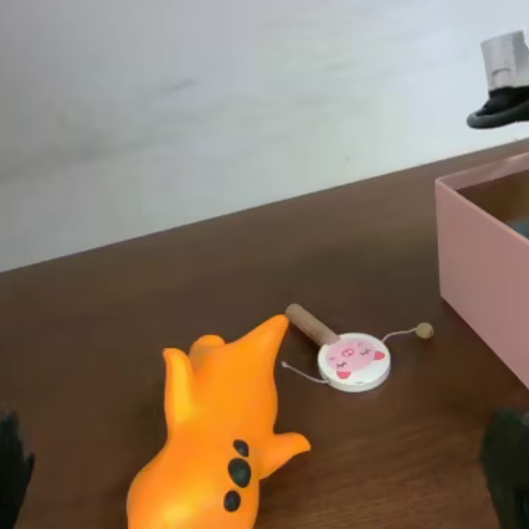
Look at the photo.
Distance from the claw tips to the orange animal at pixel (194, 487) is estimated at 136 millimetres.
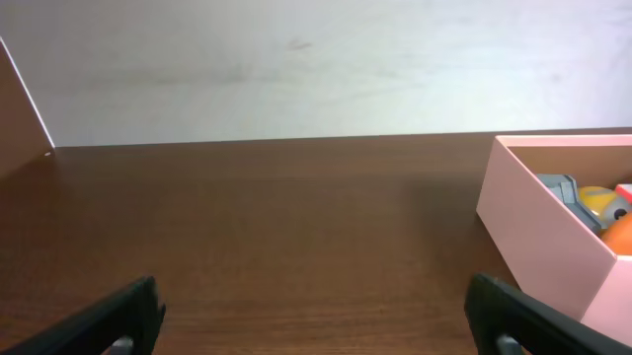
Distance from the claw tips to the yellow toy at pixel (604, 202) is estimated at 362 millimetres.
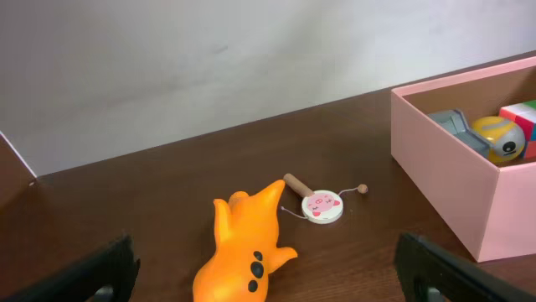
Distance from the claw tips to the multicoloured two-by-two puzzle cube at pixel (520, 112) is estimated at 394 millimetres.
